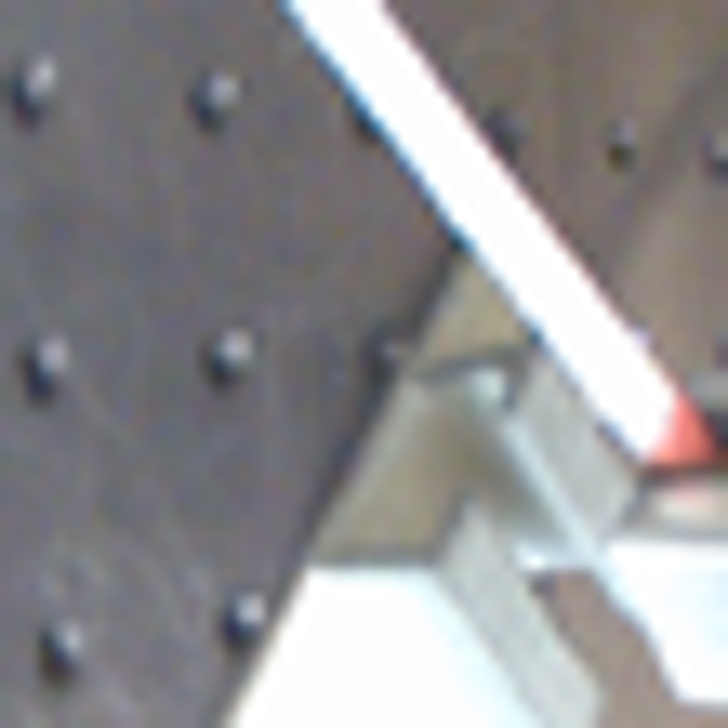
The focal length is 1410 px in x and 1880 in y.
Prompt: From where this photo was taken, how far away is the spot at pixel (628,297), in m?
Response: It's 0.215m away.

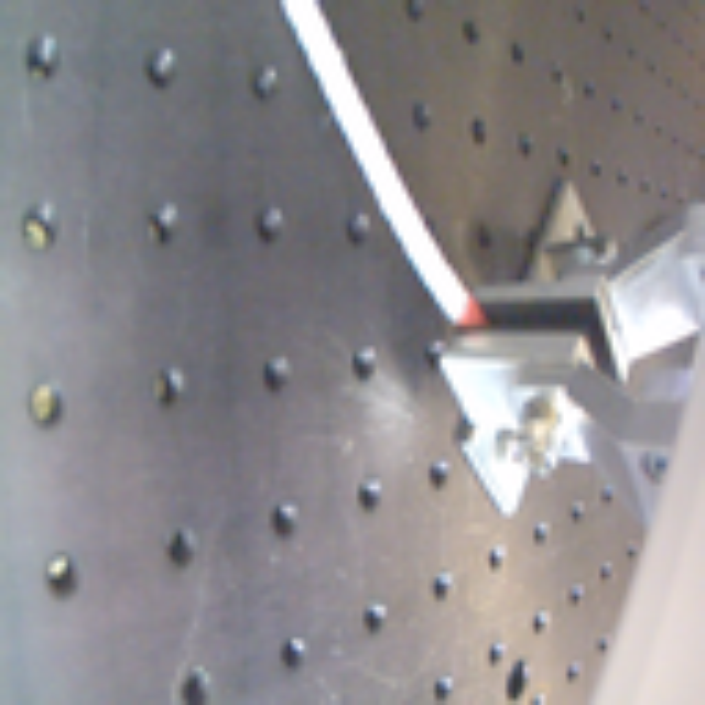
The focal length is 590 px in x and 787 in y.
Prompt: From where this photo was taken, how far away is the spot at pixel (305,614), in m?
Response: It's 0.130m away.

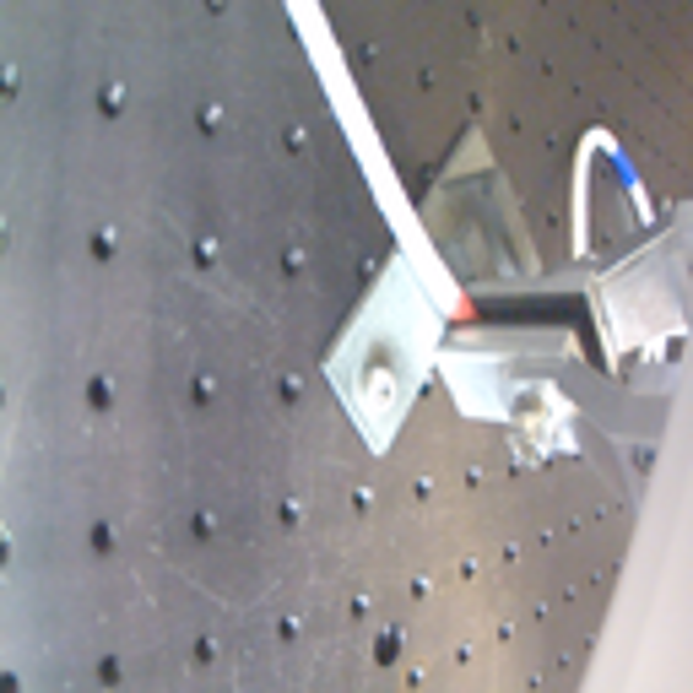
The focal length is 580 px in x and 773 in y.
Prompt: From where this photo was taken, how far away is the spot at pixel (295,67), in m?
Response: It's 0.146m away.

